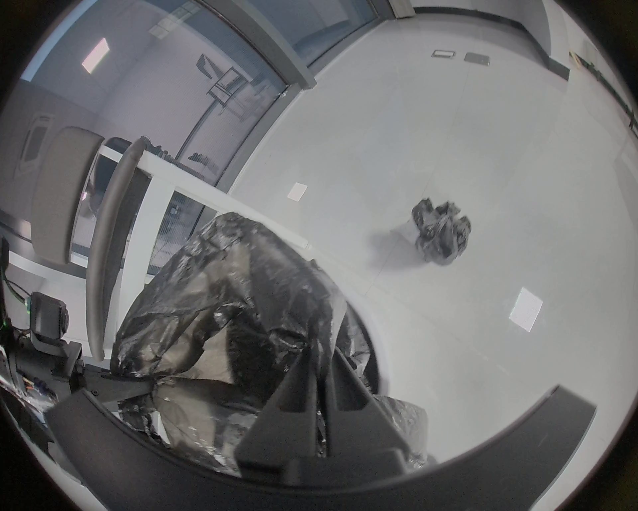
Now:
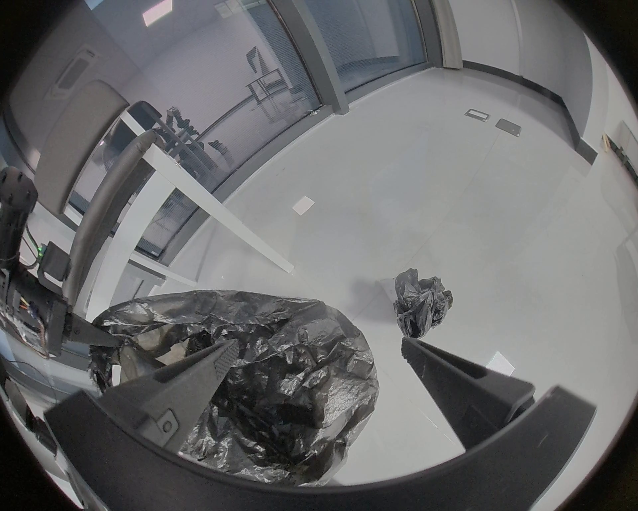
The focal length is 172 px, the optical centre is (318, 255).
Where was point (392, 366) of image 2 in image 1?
[429, 307]
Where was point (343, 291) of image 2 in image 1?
[362, 249]
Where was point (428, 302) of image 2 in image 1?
[449, 226]
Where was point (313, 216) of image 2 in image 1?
[312, 189]
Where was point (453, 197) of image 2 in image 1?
[442, 135]
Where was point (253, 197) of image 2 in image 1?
[248, 192]
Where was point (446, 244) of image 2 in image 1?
[449, 179]
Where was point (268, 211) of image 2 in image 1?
[267, 199]
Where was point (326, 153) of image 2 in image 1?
[307, 128]
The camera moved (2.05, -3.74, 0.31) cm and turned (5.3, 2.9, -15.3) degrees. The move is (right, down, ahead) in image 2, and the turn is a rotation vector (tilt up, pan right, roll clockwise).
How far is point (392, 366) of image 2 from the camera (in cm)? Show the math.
Same point in image 1: (429, 307)
Lens distortion: too large to triangulate
Depth by eye ≈ 29.5 cm
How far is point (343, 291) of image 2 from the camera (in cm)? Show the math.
Same point in image 1: (362, 249)
Lens distortion: small
Without the rotation = (362, 249) rotated by (-5.3, -2.9, 15.3) degrees = (351, 275)
Disparity in y = 275 - 291 = -16 px
Pixels from centre = 275 - 255 = 20 px
Depth = (focal length · move down - pixels from centre · move ahead) / disparity = (172 · (-3.74) - 20 · 0.31) / (-16) = (-643.28 - 6.2) / (-16) = -649.48 / (-16) = 40.6 cm
